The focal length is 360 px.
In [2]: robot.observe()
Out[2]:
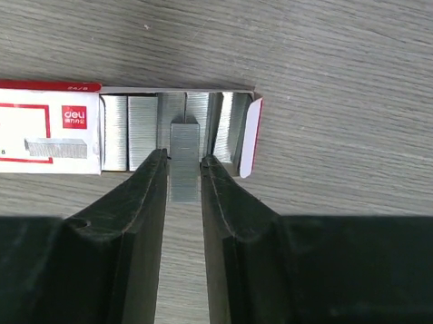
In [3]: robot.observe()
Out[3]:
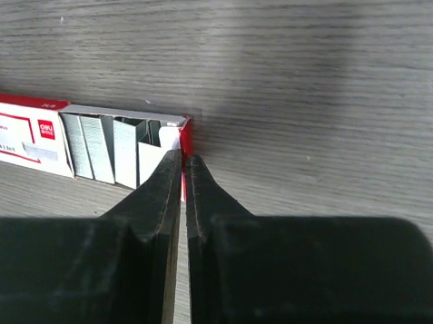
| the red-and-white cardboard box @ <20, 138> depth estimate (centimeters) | 19 |
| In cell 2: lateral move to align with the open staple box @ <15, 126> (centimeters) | 7 left |
